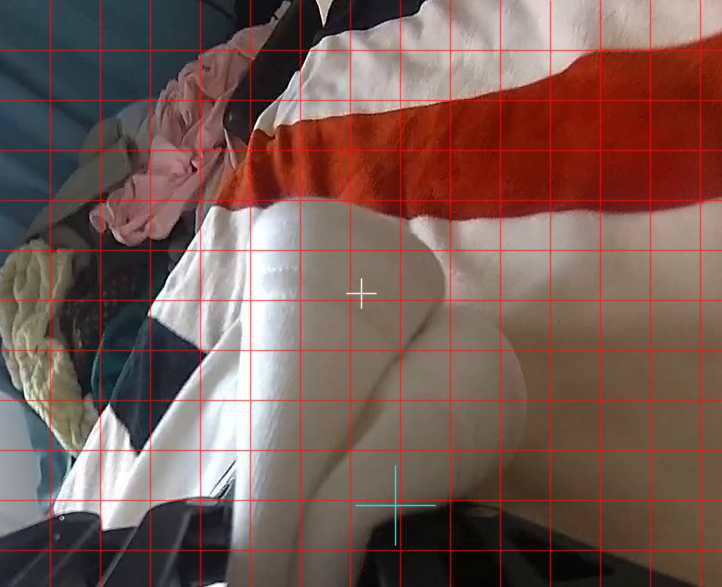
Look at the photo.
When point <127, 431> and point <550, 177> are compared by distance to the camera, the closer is point <550, 177>.
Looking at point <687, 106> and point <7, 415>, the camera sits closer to point <687, 106>.
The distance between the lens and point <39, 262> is one hundred twenty centimetres.
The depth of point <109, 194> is one hundred twenty-one centimetres.
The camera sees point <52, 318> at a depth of one hundred thirteen centimetres.
